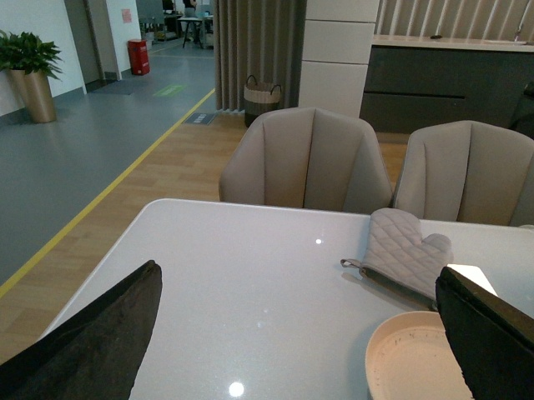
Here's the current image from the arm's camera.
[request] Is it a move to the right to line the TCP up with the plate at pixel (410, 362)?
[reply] yes
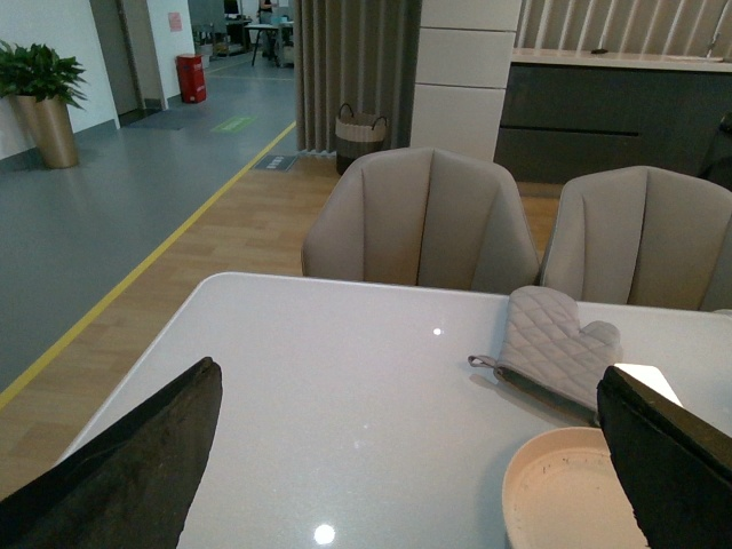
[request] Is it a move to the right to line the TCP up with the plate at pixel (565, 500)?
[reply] yes
